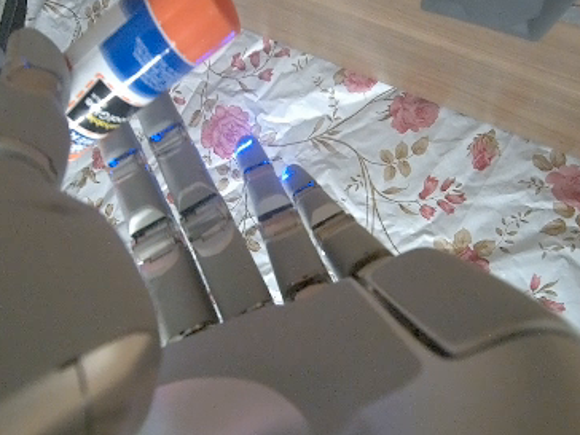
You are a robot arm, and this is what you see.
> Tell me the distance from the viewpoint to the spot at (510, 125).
Estimated at 46.6 centimetres.
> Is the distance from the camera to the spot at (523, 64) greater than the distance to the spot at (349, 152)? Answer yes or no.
no
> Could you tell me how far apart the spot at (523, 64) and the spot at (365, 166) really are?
roughly 21.9 centimetres
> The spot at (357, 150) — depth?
52.2 centimetres from the camera.
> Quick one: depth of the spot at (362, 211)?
It's about 51.3 centimetres away.
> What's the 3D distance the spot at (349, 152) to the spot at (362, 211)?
Looks like 8.0 centimetres.
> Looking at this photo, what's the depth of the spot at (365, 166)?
I'd say 51.7 centimetres.
